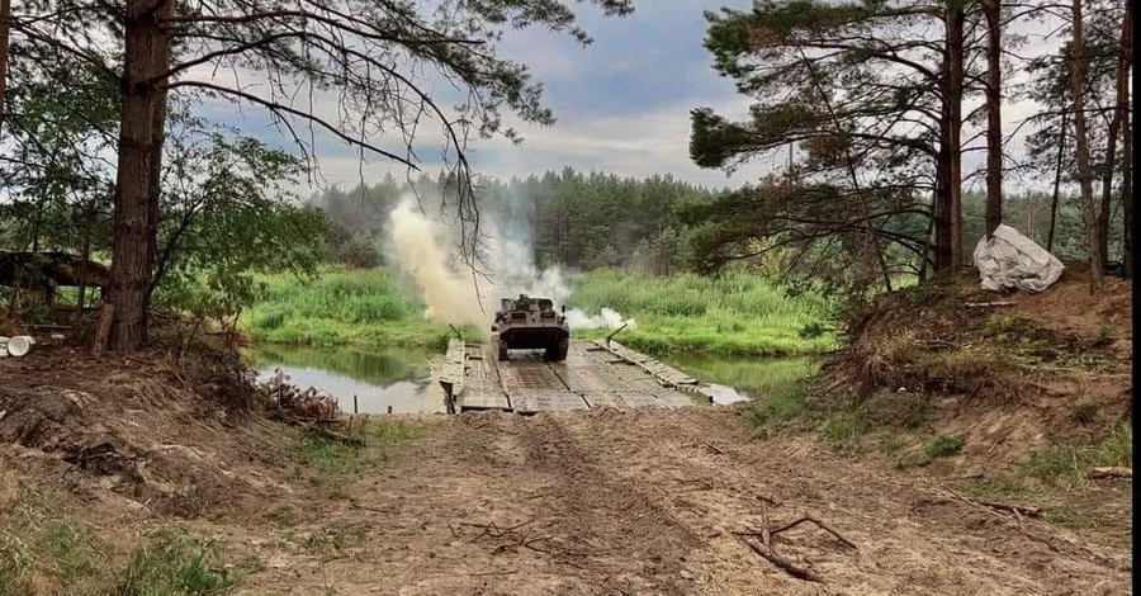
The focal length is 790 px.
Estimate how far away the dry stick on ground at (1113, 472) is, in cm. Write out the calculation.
Edges: (1089, 472), (1132, 472)
Physical span: about 30.3 cm
Apparent span = 1132 - 1089 = 43 px
Depth = focal length * physical span / apparent span = 790 * 30.3 / 43 = 556.7 cm
